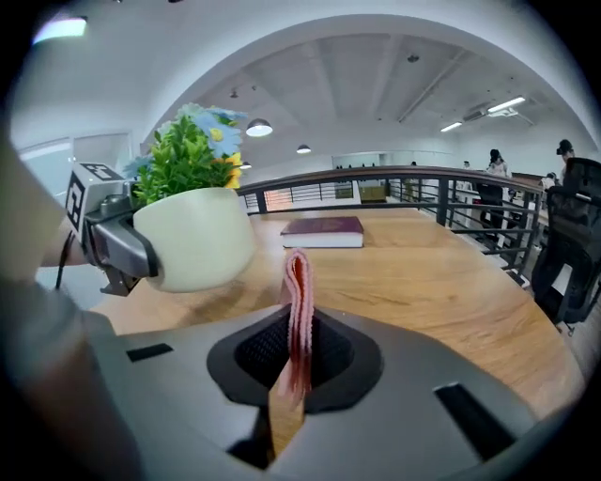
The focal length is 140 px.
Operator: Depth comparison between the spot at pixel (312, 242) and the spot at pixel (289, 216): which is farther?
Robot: The spot at pixel (289, 216)
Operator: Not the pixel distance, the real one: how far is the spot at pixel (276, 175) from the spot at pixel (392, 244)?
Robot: 640.1 cm
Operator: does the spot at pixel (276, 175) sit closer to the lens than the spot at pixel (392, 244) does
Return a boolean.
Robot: False
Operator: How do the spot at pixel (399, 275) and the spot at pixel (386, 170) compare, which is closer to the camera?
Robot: The spot at pixel (399, 275)
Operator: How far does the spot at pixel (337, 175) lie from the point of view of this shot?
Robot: 80.8 cm
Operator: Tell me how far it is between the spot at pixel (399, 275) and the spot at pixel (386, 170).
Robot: 73.7 cm
